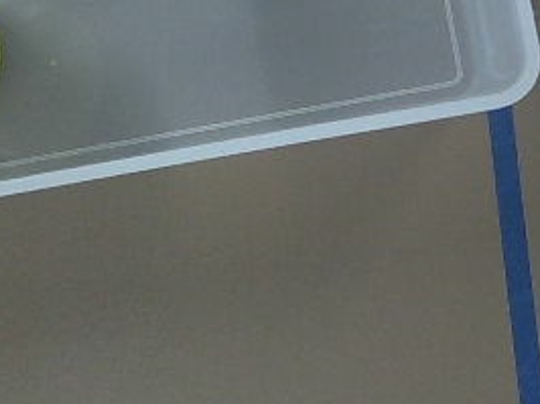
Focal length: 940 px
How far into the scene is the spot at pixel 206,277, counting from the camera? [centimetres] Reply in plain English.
Seen from the camera, the spot at pixel 206,277 lies at a depth of 38.2 cm.
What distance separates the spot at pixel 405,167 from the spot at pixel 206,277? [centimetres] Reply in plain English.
The actual distance between the spot at pixel 405,167 and the spot at pixel 206,277 is close to 8.9 cm.
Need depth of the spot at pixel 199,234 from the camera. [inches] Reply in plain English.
The spot at pixel 199,234 sits 15.0 in from the camera.
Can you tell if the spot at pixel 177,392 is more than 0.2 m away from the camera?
Yes
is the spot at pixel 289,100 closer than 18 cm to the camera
No
